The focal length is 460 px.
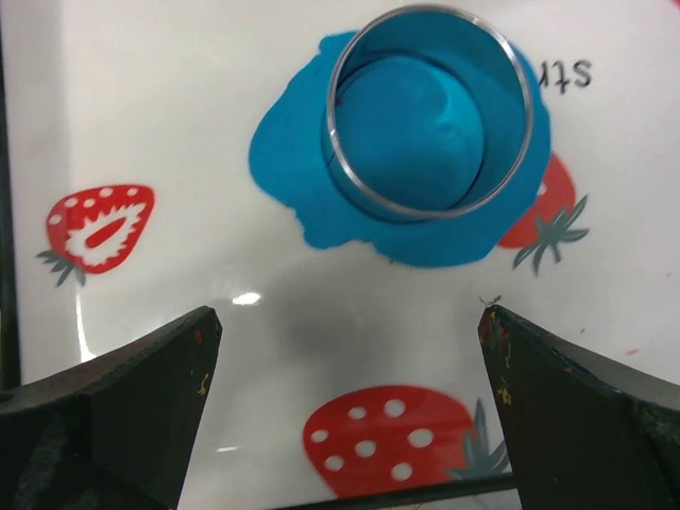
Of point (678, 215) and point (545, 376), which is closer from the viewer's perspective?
point (545, 376)

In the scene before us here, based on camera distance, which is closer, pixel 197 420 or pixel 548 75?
pixel 197 420

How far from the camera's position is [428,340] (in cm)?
18.1

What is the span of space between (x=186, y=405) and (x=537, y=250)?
0.477 feet

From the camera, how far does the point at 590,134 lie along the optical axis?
0.19 meters

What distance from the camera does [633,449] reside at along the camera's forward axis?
0.07 m

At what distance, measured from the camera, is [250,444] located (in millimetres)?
170

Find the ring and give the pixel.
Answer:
(427, 112)

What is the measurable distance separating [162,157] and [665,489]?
0.559 ft

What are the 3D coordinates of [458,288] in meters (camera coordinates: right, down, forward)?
(0.048, 0.013, 0.183)

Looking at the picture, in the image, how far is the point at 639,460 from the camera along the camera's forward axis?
0.07 meters

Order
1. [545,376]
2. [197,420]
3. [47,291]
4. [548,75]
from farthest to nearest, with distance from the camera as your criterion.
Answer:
[548,75] → [47,291] → [197,420] → [545,376]

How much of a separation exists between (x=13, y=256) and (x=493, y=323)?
0.17 meters

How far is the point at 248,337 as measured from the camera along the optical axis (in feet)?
0.56

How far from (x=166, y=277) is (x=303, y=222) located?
0.05 m

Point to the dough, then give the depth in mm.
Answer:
(294, 181), 177 mm

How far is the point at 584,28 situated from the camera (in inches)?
7.72

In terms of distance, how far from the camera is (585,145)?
0.19m

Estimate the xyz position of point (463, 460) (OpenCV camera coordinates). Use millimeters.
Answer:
(49, 82, 180)
